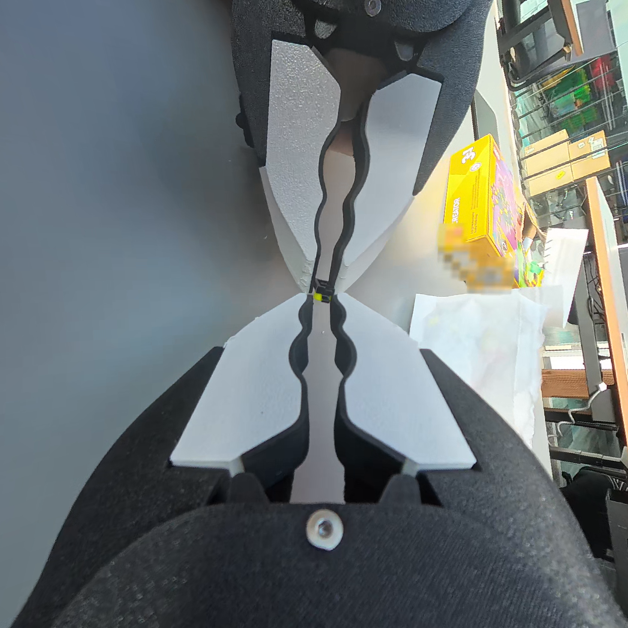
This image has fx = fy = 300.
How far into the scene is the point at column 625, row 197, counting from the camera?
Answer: 2819 mm
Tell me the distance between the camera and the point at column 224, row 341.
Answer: 148 mm
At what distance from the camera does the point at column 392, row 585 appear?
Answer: 42 mm
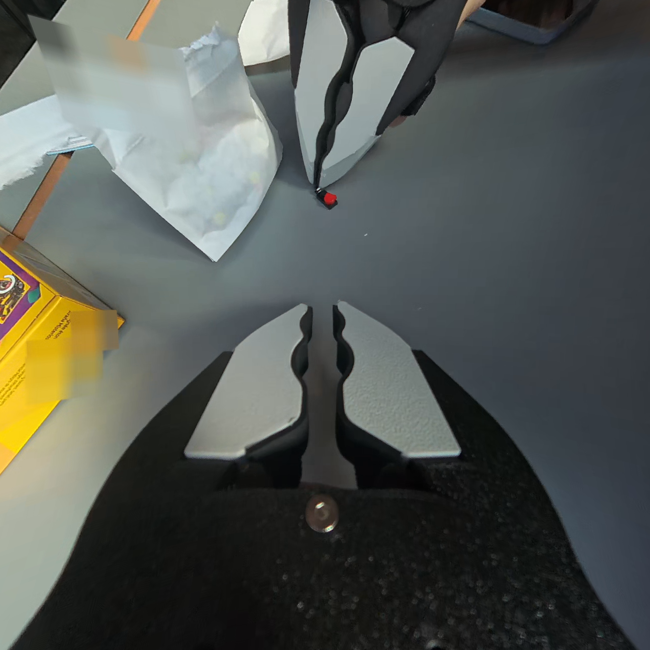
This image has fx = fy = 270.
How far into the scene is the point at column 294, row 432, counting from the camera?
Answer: 69 mm
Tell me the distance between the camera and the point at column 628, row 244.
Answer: 164 mm
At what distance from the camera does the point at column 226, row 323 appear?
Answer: 189 mm
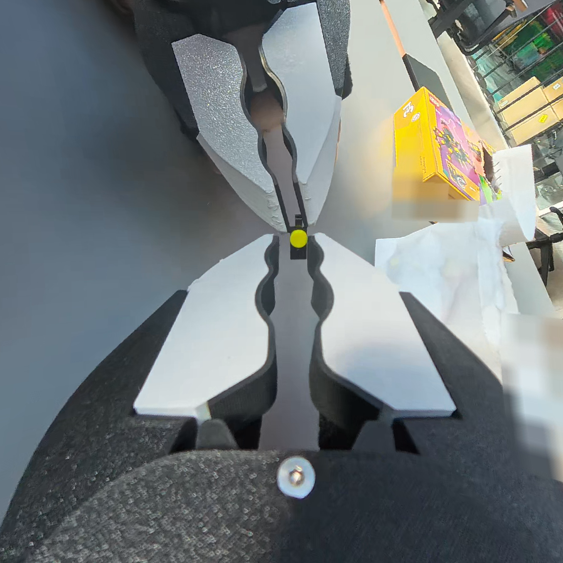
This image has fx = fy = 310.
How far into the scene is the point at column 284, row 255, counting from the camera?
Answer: 214 mm
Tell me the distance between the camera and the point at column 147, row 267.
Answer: 164 mm
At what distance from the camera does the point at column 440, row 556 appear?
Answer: 43 mm
